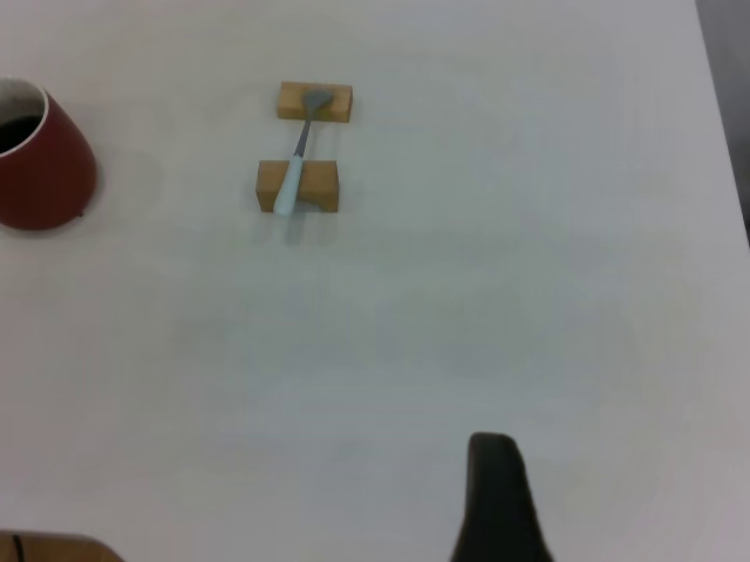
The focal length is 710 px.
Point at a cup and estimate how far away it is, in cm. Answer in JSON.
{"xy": [48, 164], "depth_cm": 49.9}
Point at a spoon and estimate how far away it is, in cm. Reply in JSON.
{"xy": [316, 98], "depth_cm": 58.7}
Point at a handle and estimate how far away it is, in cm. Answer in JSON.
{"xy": [287, 193], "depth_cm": 52.1}
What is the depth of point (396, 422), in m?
0.475
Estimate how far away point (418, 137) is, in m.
0.590
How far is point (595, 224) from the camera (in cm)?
55.0
